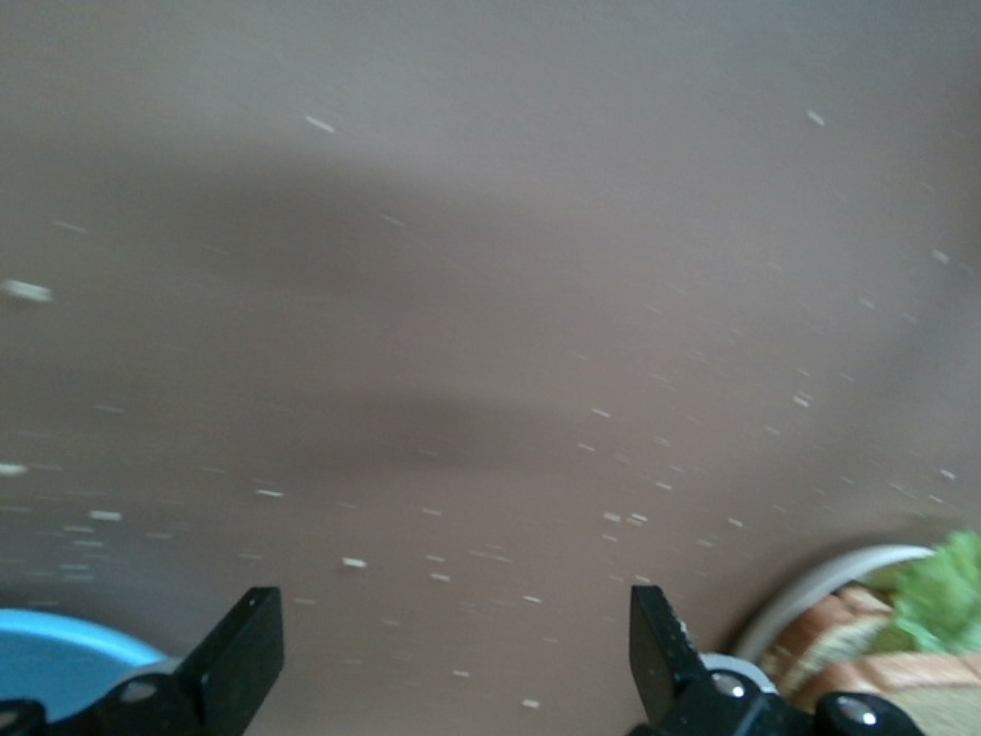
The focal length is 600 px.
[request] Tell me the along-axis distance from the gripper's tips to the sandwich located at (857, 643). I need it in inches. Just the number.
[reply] 6.4
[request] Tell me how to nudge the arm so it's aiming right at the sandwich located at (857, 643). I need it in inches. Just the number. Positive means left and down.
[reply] [-8.5, +4.2]
